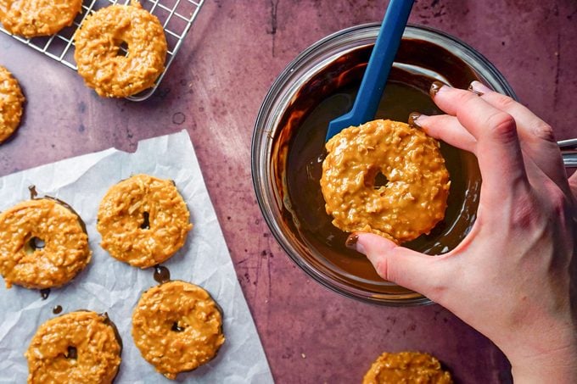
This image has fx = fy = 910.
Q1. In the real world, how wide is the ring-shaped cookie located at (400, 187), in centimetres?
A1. approx. 7.0cm

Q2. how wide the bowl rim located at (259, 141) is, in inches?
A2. approx. 6.2in

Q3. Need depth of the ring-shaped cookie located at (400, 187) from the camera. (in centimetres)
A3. approx. 49.1cm

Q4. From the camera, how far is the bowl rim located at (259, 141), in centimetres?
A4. approx. 55.4cm

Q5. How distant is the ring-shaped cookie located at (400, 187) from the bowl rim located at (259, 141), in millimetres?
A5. approx. 105mm

